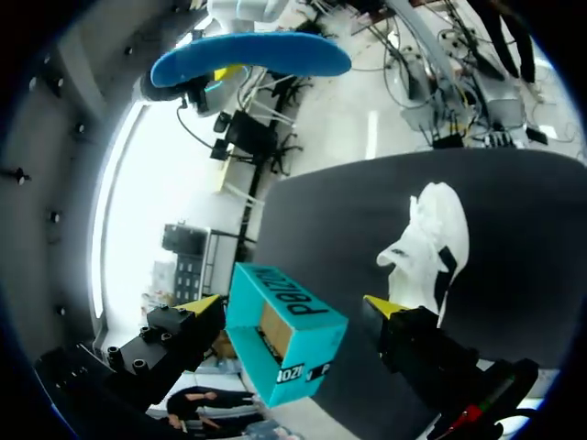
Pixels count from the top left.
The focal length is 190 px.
How much farther from the viewer is the point at x=189, y=206 than the point at x=444, y=245?
Options: 7.9 ft | 5.6 ft
7.9 ft
Let me check the distance from the point at x=409, y=313 to the point at x=207, y=159.
Options: 15.8 ft | 23.8 ft | 10.5 ft
10.5 ft
The point at x=283, y=153 is how far from the camera?
Options: 2.0 ft | 1.0 ft | 8.6 ft | 4.1 ft
8.6 ft
Depth estimate for the point at x=207, y=159, please.
Options: 17.0 ft | 2.5 ft | 8.9 ft | 4.7 ft
8.9 ft
i need the depth for the point at x=327, y=92
Options: 22.5 ft | 12.4 ft | 40.8 ft | 6.9 ft
6.9 ft
Judging by depth only, is the point at x=318, y=264 nearer to the viewer than the point at x=409, y=313?
Options: Yes | No
No
